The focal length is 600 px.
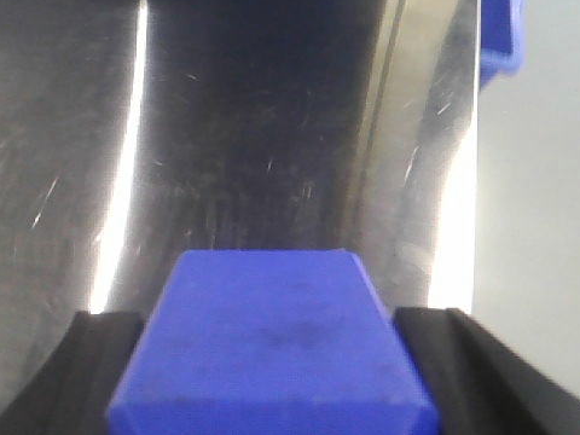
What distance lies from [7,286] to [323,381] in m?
0.26

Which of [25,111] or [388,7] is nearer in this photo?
[25,111]

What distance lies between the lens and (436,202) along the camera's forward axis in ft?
1.05

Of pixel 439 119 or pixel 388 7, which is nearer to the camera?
pixel 439 119

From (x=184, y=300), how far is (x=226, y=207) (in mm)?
217

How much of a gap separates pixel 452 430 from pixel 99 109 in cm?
29.9

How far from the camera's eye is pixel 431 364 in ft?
0.30

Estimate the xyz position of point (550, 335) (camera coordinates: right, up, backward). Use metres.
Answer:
(0.462, -0.209, -1.109)

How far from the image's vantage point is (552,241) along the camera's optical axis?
1.18 meters

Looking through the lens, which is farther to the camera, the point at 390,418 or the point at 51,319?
the point at 51,319

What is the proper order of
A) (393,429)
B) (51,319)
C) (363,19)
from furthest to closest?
(363,19)
(51,319)
(393,429)

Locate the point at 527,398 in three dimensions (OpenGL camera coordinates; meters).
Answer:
(0.030, -0.023, -0.079)

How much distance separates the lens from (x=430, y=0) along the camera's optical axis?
1.236ft

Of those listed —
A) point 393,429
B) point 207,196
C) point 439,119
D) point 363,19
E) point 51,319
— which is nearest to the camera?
point 393,429

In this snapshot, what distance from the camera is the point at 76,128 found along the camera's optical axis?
0.33 meters

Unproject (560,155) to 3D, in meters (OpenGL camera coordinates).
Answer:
(0.548, 0.128, -1.247)

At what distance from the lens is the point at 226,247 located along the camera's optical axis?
305 mm

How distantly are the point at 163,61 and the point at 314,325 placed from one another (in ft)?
0.96

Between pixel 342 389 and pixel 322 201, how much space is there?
0.24 meters

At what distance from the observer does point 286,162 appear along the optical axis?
1.076ft

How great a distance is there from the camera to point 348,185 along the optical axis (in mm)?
324

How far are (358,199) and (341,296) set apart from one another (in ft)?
0.73

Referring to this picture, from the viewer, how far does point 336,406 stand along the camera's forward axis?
7.4cm
